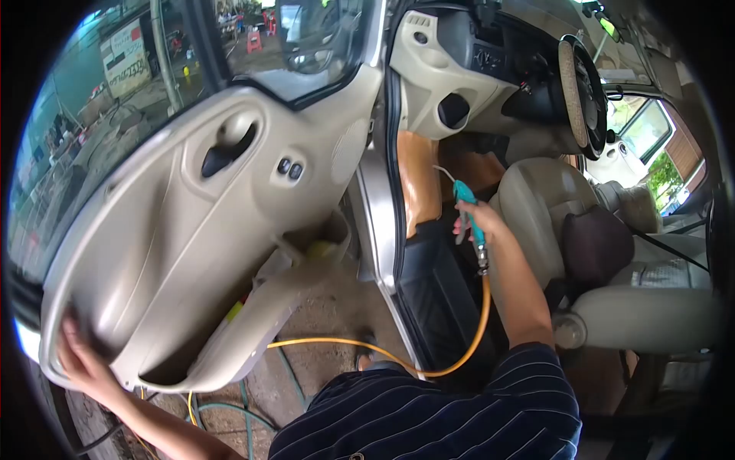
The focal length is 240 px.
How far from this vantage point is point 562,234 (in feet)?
1.595

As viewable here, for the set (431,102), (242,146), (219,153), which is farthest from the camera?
(431,102)

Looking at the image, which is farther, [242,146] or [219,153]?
[242,146]

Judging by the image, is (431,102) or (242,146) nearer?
(242,146)

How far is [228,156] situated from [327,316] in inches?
46.78

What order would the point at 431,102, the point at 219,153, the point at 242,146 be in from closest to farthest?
the point at 219,153
the point at 242,146
the point at 431,102

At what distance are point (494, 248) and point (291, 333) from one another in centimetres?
123.0

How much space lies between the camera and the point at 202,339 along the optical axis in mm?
370

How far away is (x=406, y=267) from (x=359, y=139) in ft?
1.824

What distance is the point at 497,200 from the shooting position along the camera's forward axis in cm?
58.8

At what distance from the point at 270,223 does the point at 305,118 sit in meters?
0.233

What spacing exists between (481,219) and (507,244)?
0.074m

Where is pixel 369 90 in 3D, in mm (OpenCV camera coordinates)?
(-2, -393, 519)

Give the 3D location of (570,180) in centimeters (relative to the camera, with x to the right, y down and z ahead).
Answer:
(73.1, -22.7, 60.4)

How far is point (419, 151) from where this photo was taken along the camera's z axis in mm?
795

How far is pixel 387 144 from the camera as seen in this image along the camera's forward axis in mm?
720

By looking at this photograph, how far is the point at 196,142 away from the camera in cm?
21.7

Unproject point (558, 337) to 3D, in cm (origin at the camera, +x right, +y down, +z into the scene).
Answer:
(47.3, 23.8, 41.4)

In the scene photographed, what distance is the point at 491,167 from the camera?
1054mm

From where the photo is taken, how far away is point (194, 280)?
0.312 m

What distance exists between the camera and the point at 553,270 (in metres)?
0.428

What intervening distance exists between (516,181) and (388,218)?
464mm
